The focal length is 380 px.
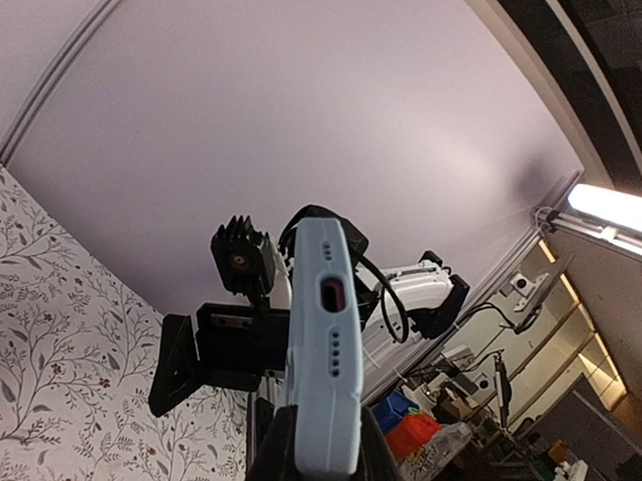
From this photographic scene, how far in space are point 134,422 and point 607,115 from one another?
2.926m

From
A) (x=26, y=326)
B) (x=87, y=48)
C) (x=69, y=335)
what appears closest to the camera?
(x=26, y=326)

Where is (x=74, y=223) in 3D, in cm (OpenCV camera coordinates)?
(-51.3, -3.3, 67.5)

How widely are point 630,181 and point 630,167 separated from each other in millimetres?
138

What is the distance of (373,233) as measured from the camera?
0.778 meters

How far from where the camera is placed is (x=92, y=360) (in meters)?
0.458

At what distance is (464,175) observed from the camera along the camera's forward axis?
77.9 cm

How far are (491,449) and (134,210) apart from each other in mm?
3765

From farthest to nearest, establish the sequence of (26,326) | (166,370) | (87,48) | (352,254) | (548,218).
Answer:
(548,218) > (87,48) > (26,326) > (352,254) > (166,370)

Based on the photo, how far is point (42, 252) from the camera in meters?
0.527

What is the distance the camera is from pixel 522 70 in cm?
215.7

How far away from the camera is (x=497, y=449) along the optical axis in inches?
119.34

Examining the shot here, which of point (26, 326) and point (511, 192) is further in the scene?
point (511, 192)

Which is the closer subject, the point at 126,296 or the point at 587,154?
the point at 126,296

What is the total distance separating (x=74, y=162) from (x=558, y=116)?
286.6cm

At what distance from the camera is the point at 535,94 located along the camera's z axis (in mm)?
756

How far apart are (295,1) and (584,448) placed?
371.4 centimetres

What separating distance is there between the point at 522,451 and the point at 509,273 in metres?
3.001

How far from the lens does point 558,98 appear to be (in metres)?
2.235

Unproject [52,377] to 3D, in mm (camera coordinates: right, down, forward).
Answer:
(-340, 176, 376)

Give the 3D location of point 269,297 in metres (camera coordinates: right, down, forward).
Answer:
(-0.040, 0.045, 0.292)

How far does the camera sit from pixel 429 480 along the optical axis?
821 mm

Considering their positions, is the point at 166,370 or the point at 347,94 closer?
the point at 166,370
